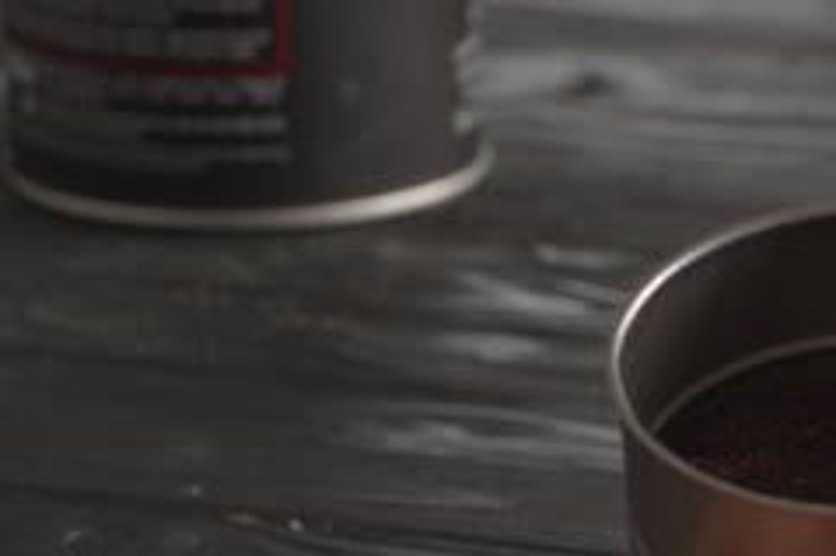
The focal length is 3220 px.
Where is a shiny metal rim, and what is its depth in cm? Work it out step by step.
Location: (264, 215)
Edges: (15, 190), (491, 169)
Span in pixels = sqrt((491 - 15)^2 + (190 - 169)^2) = 476 px
True span: about 9.4 cm
Distance = focal length * true span / span in pixels = 3220 * 9.4 / 476 = 63.6 cm
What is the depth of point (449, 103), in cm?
63.6
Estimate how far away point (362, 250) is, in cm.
62.8
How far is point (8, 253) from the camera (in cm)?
62.1
